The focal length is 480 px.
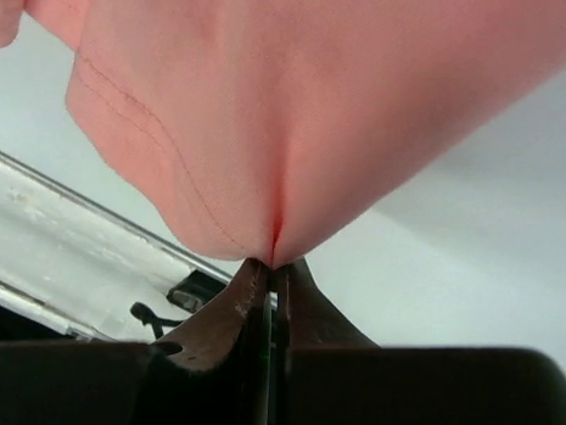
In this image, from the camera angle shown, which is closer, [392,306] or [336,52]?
[336,52]

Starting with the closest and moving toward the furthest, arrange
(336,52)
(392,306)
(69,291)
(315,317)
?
(315,317) < (336,52) < (392,306) < (69,291)

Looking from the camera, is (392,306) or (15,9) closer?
(15,9)

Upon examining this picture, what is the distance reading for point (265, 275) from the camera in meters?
0.117

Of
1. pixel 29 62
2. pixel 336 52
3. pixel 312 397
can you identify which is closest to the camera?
pixel 312 397

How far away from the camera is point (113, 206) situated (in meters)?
0.284

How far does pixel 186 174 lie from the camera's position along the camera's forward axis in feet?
0.493

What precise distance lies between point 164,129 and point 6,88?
4.31 inches

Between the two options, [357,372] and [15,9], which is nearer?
[357,372]

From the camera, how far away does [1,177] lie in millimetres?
299

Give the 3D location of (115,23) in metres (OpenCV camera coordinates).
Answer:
(-0.048, -0.053, 0.135)

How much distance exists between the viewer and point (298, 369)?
0.110ft

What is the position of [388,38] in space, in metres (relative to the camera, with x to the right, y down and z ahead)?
(0.024, -0.040, 0.107)

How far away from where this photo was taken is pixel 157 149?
15.4 cm

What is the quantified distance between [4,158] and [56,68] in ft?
0.413

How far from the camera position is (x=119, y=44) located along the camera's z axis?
0.139m

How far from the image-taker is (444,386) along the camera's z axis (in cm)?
3.2

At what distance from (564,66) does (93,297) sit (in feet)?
1.794

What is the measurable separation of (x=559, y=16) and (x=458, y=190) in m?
0.075

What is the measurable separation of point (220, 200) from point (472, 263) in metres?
0.115

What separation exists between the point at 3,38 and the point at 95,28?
0.123 feet

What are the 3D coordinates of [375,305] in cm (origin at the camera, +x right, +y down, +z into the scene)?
(5.3, 5.2, 27.4)

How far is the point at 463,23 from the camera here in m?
0.099
